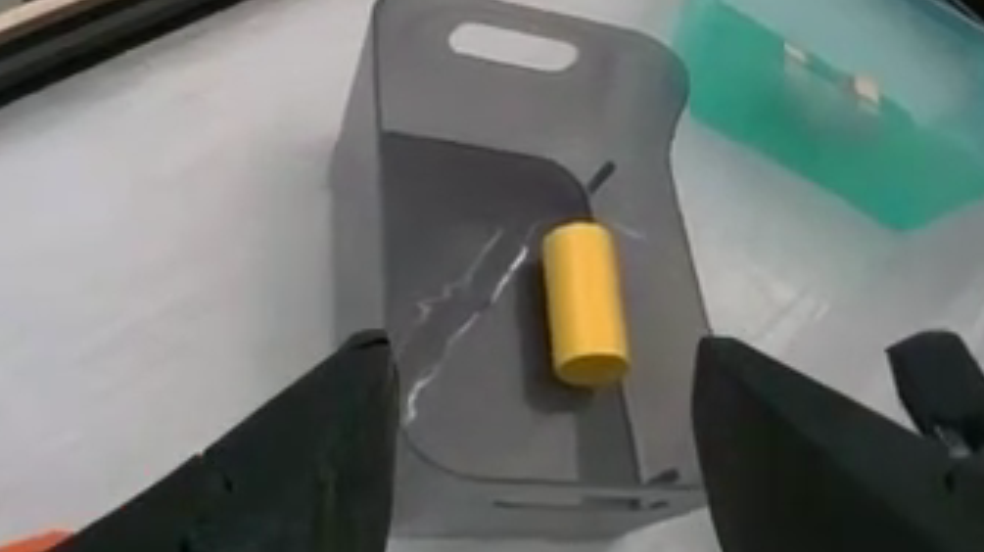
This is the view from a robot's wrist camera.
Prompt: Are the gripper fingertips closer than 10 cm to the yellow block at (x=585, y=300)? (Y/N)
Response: N.

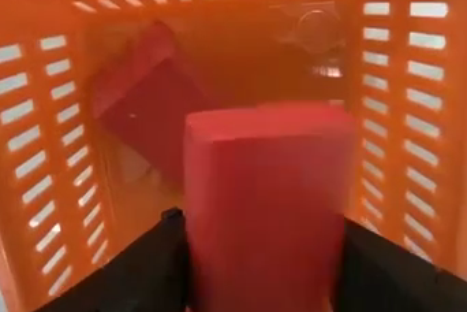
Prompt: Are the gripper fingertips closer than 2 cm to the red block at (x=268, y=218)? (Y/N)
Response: N.

